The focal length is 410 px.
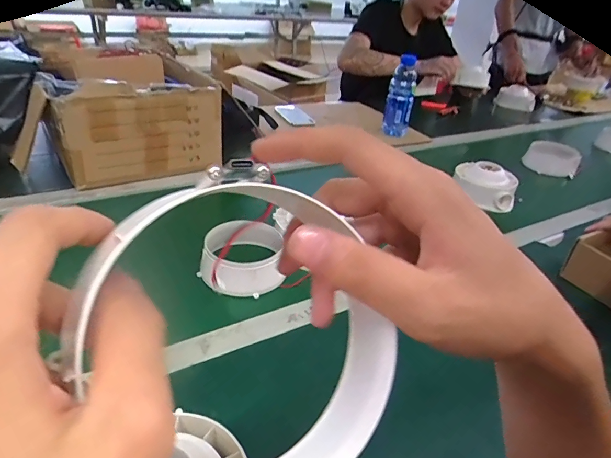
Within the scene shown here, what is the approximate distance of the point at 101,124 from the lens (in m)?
0.72

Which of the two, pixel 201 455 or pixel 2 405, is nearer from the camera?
pixel 2 405

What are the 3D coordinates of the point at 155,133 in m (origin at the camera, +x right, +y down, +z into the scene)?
(-0.282, -0.179, 0.773)

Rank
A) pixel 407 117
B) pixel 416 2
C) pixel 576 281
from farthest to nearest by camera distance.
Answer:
pixel 416 2
pixel 407 117
pixel 576 281

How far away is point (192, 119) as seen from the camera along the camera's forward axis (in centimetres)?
79.8

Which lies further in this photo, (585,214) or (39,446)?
(585,214)

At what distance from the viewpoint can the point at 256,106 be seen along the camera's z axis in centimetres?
108.4

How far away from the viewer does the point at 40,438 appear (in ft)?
0.31

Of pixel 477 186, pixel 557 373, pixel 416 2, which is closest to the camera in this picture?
pixel 557 373

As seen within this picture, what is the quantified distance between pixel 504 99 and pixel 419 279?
5.679 ft

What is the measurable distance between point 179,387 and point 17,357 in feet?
1.22

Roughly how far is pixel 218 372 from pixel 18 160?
545 millimetres

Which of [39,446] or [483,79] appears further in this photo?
[483,79]

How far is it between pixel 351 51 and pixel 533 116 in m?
0.71

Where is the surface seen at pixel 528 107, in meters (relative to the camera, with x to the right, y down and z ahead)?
(0.803, -0.438, 1.484)

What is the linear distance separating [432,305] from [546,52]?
212.4cm

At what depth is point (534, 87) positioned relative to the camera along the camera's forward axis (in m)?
1.49

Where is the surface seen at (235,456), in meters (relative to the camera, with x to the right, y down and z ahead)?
(-0.056, 0.183, 0.331)

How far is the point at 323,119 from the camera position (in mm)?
1165

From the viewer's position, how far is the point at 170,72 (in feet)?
3.00

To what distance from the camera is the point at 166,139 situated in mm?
789

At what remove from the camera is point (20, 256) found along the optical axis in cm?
11.4

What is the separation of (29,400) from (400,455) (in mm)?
347
